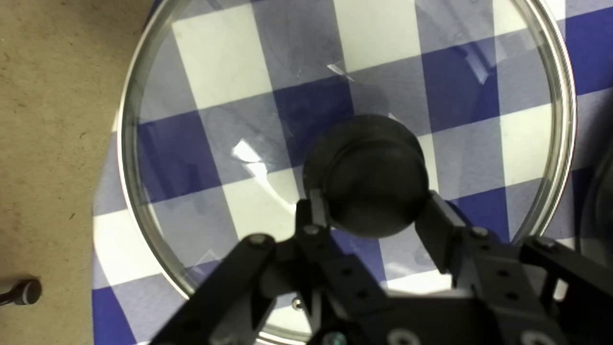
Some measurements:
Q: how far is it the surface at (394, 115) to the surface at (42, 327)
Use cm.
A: 130.5
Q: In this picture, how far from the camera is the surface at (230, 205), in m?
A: 0.203
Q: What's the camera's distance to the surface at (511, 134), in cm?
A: 20.3
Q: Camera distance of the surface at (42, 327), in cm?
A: 106.0
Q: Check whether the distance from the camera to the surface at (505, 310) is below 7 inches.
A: yes
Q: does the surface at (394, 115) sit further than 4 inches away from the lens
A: yes
